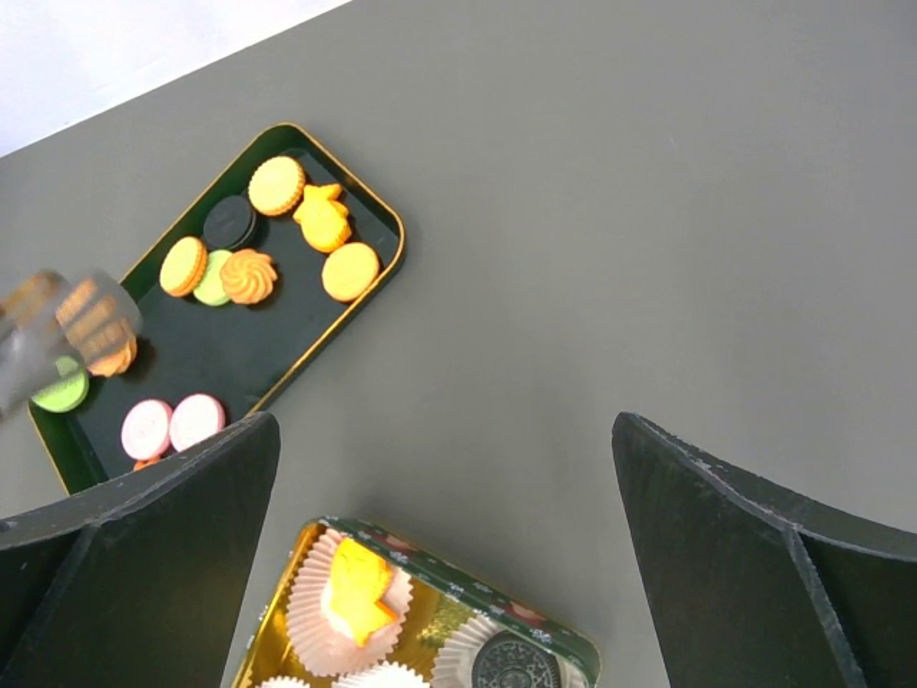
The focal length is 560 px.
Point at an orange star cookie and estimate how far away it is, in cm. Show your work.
Pixel: (356, 592)
Opposite edges: (335, 555), (386, 624)
Apparent size = √((386 - 335)² + (624 - 555)²) = 86 px
Real size ≈ 4.8 cm
Distance = focal length · real size / apparent size = 560 · 4.8 / 86 = 31.3 cm
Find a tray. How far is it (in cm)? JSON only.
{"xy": [258, 344], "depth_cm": 41.6}
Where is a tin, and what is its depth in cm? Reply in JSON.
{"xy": [459, 581], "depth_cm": 29.7}
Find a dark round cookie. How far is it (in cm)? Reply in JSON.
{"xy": [228, 220], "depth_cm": 44.6}
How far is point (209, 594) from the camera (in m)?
0.108
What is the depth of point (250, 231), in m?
0.437
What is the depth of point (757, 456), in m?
0.295
